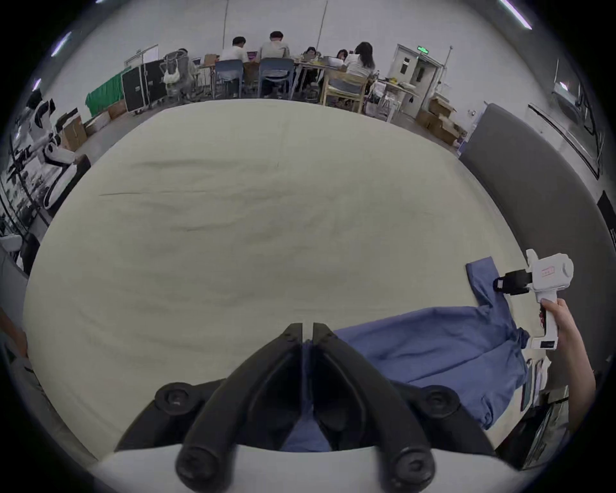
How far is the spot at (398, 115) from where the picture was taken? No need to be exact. 392 cm
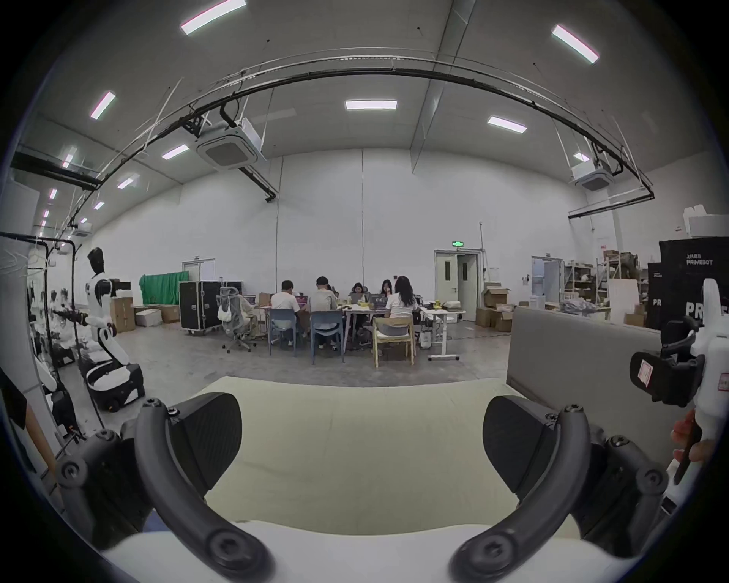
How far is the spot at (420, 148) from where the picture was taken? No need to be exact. 472 cm
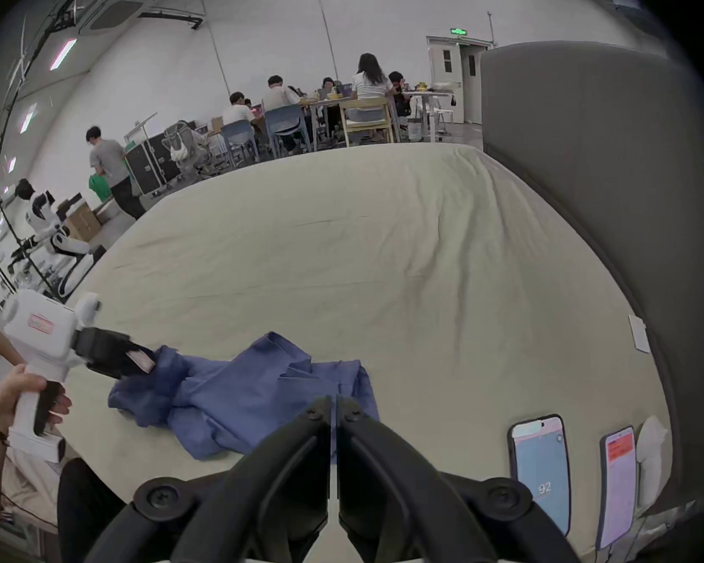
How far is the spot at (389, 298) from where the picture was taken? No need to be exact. 37 cm
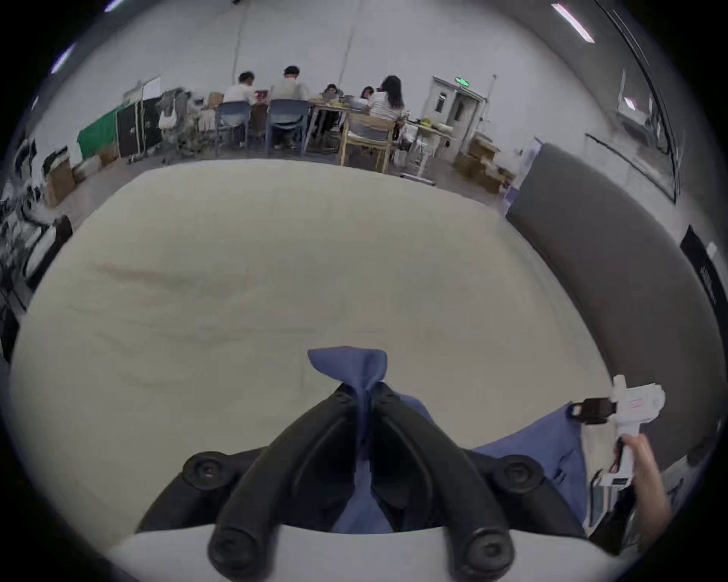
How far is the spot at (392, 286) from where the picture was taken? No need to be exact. 41 cm
